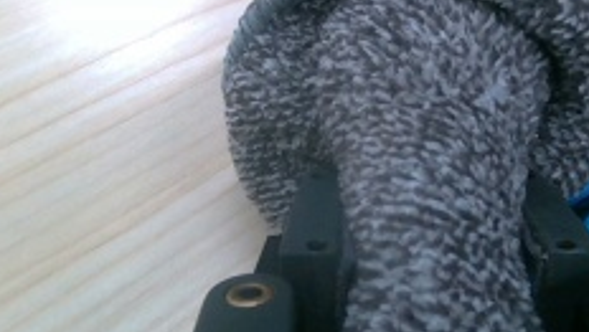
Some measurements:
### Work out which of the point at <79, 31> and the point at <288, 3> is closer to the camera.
The point at <288, 3>

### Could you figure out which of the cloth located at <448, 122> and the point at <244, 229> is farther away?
The point at <244, 229>

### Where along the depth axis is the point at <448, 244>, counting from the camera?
67 mm

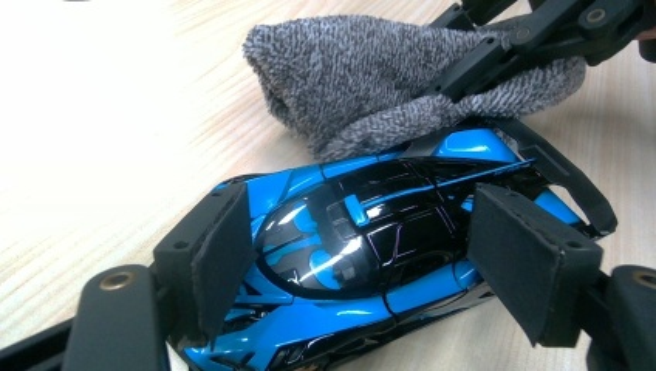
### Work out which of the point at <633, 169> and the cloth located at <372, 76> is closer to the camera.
The cloth located at <372, 76>

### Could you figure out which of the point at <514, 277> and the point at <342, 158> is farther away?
The point at <342, 158>

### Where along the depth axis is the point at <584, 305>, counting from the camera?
62 mm

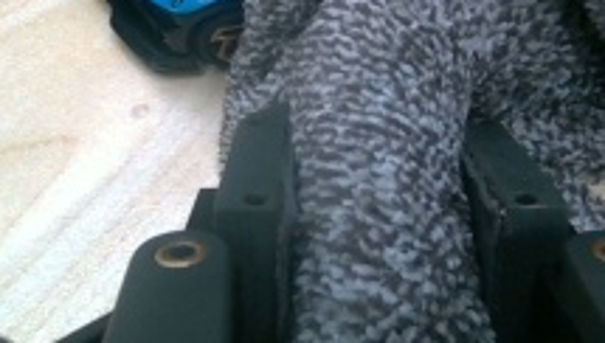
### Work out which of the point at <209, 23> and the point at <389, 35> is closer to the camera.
The point at <389, 35>

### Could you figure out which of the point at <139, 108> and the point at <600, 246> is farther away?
The point at <139, 108>

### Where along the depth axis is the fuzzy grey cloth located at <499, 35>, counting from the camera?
79 mm

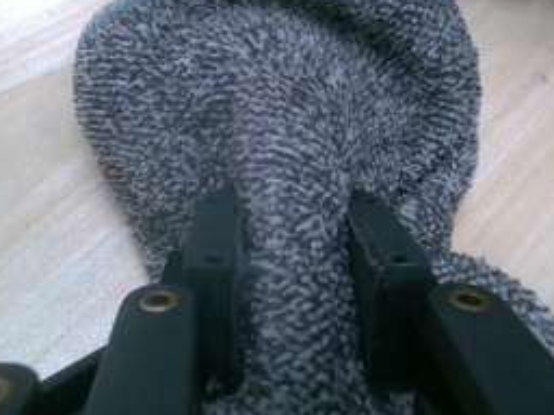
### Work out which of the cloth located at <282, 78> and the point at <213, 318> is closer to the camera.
The point at <213, 318>

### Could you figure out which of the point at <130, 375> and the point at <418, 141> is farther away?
The point at <418, 141>

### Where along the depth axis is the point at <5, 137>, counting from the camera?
129 mm

